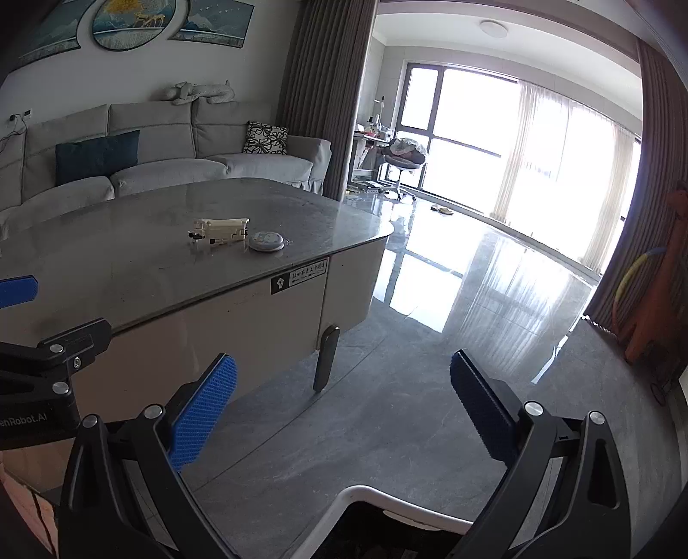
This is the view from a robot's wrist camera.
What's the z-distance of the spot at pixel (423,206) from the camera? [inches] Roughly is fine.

about 125 inches

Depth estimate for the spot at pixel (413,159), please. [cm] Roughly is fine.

about 307 centimetres

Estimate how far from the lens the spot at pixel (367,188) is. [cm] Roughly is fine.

about 335 centimetres

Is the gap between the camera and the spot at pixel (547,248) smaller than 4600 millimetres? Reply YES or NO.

YES

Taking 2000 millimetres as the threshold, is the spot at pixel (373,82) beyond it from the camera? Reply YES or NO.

YES

